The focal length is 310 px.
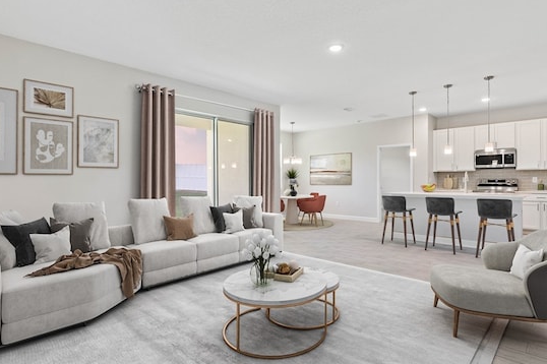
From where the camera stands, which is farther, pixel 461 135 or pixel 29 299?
pixel 461 135

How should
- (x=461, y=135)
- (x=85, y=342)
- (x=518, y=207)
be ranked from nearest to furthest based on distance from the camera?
1. (x=85, y=342)
2. (x=518, y=207)
3. (x=461, y=135)

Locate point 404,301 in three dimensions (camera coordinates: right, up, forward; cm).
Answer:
(129, -117, 301)

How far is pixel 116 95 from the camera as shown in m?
4.62

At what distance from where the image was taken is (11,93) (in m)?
3.76

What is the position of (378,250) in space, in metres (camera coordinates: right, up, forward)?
(1.80, -1.17, 5.24)

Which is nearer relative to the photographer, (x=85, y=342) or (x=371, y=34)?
(x=85, y=342)

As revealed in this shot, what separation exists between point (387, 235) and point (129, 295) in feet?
17.1

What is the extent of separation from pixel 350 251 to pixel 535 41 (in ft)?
12.3

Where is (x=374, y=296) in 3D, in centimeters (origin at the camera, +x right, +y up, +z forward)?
(104, -118, 316)

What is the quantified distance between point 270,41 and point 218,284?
9.61ft

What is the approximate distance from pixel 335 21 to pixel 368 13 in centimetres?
35

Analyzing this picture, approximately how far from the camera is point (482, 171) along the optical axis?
7502 mm

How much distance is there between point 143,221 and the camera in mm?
3933

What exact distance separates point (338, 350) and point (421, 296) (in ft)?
4.67

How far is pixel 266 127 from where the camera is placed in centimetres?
668

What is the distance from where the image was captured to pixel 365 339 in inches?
91.5

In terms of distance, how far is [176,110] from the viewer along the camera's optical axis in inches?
212

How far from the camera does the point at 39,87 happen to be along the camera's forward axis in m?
3.95

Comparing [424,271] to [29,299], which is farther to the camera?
[424,271]

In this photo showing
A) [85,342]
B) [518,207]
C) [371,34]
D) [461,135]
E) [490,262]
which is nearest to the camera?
[85,342]

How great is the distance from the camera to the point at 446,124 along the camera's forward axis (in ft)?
26.4

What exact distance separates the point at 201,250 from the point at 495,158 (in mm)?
7039
